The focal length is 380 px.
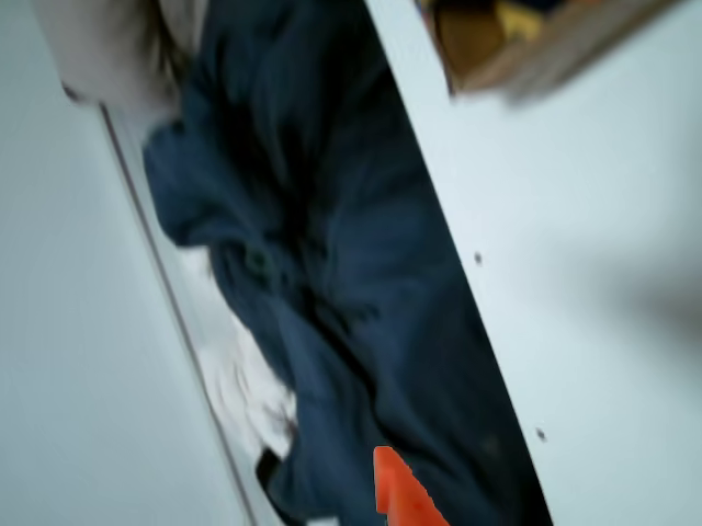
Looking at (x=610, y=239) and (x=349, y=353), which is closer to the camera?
(x=610, y=239)

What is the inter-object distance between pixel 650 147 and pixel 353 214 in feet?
0.992

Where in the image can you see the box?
(528,49)

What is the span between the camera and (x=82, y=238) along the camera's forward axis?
1.109 metres

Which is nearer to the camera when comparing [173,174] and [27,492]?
[173,174]

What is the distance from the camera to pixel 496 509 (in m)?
0.462

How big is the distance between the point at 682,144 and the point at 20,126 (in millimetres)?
1418

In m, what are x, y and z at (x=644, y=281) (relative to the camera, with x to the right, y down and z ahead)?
(0.171, 0.007, 0.220)

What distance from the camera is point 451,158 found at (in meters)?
0.310

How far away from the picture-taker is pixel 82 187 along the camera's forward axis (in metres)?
1.102

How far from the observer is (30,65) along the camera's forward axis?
1042 mm

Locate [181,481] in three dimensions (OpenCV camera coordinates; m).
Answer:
(-0.522, 0.666, 1.189)

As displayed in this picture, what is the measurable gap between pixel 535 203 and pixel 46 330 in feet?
4.295

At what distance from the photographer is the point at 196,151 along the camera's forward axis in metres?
0.540

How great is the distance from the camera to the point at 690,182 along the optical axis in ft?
0.615

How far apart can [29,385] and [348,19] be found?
127.7 centimetres

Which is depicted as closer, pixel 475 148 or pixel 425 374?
pixel 475 148

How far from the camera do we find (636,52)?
19.0 centimetres
